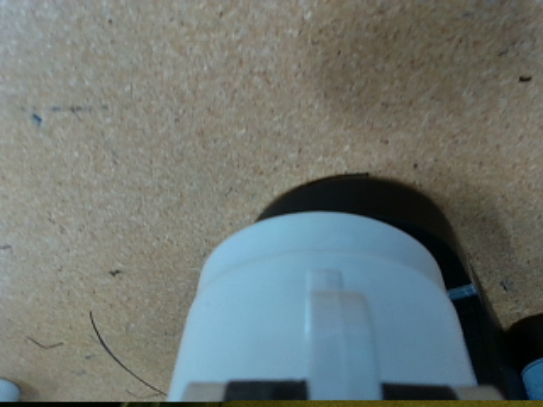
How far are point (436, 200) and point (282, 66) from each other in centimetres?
11.3

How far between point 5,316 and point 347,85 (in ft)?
0.99

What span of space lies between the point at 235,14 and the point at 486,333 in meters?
0.21

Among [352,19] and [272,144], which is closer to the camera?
[352,19]

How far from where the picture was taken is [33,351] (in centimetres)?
41.1

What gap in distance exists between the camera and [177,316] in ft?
1.20

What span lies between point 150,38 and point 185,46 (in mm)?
15

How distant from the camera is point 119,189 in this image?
0.28 m

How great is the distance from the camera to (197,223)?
298mm

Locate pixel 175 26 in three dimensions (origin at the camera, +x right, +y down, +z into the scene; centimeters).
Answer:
(-4.3, -7.3, 21.6)

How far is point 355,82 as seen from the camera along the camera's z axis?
0.756 feet

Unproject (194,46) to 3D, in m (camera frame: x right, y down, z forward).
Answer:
(-0.037, -0.066, 0.222)

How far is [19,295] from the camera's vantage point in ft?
1.17

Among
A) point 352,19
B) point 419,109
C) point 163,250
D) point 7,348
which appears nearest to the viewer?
point 352,19

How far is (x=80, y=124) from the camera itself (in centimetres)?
25.3

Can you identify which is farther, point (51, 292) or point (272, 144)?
point (51, 292)

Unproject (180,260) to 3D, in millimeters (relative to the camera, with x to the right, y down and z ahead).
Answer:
(-62, 36, 323)

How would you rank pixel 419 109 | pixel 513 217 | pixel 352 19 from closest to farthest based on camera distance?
pixel 352 19, pixel 419 109, pixel 513 217

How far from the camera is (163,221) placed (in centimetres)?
29.8

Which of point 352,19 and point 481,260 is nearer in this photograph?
point 352,19

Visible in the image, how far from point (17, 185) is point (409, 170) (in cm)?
20.9

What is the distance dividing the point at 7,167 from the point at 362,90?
0.19m

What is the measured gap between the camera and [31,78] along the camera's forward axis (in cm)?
23.6
